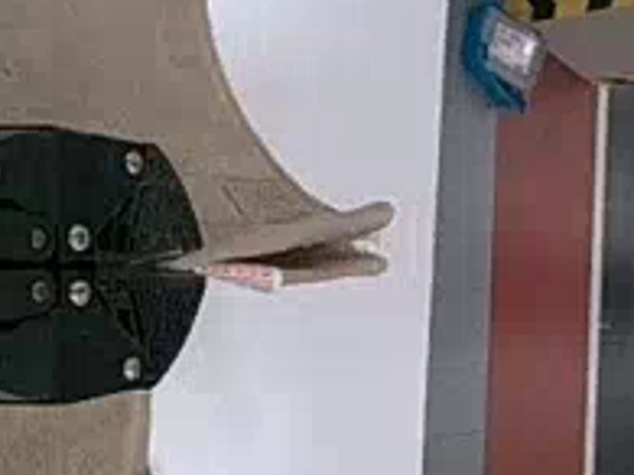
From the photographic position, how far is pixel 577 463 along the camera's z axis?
8.979 ft

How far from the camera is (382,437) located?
0.47 meters

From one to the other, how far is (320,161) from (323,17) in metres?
0.09

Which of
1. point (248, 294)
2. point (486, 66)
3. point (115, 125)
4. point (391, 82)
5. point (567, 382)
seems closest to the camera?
point (115, 125)

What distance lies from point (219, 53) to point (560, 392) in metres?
2.58

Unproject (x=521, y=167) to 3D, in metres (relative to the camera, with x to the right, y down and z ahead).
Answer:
(0.719, -0.246, 2.406)

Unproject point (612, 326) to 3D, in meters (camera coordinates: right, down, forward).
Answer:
(1.348, 0.409, 3.043)

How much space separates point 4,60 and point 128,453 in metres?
0.17

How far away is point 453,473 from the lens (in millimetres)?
2064

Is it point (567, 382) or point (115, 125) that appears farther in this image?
point (567, 382)

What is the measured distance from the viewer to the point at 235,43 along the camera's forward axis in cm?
38.4

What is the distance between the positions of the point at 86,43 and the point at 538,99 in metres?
2.40

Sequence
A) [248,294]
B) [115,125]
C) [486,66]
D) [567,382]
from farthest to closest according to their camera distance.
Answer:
[567,382], [486,66], [248,294], [115,125]

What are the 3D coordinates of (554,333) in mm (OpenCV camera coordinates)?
(911, 369, 2599)

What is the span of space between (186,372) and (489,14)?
1898 millimetres

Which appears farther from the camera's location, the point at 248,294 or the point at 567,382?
the point at 567,382

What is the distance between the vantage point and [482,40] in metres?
2.03

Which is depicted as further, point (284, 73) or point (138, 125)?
point (284, 73)

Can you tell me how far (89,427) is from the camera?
0.31m

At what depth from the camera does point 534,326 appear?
8.120ft

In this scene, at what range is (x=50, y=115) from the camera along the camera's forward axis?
302 mm

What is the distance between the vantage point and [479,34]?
203.6cm

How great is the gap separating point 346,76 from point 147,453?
24.6cm
